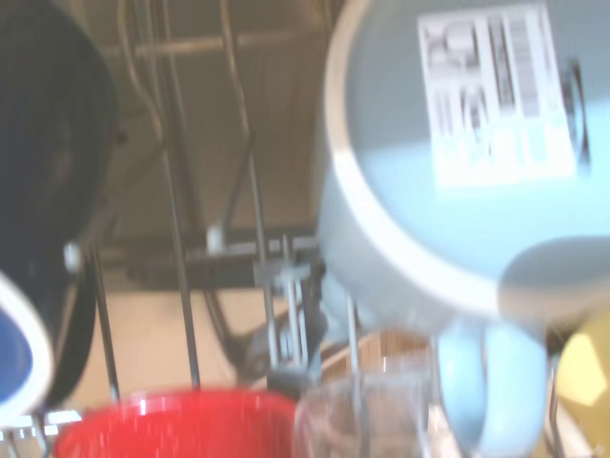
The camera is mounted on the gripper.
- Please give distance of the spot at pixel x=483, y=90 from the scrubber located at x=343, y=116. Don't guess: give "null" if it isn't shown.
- null
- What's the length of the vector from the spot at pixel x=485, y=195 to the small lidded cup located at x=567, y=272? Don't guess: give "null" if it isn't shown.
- null
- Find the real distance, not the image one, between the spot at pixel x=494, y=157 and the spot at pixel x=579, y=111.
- 0.7in
